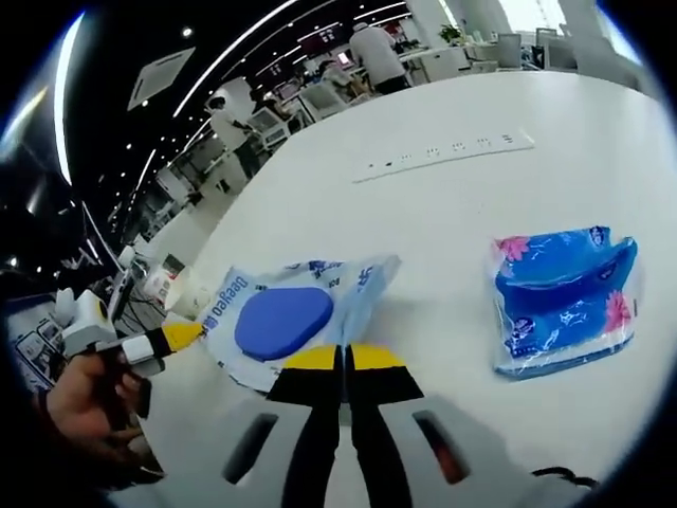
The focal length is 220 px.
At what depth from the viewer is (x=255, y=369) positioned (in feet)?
0.511

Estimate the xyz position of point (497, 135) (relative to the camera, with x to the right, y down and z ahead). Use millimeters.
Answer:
(240, -177, 250)

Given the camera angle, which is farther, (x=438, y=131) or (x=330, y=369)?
(x=438, y=131)

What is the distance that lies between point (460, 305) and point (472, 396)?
7.1 cm

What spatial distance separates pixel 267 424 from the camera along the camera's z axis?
0.163 feet

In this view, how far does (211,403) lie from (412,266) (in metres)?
0.283

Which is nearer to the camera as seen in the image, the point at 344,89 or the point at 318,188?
the point at 318,188

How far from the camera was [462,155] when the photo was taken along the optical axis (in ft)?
0.851

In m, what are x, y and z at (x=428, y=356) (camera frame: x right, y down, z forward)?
(0.062, 0.075, 0.139)

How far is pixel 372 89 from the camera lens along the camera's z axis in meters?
1.990

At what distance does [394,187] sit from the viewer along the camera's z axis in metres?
0.286

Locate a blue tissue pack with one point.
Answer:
(564, 300)

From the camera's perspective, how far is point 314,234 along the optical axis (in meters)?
0.302

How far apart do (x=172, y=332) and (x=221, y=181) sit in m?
5.145

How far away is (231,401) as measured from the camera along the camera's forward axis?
18.3 centimetres

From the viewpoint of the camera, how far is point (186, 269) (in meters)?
0.262

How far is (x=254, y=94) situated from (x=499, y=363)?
3.297 metres

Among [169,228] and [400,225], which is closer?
[400,225]
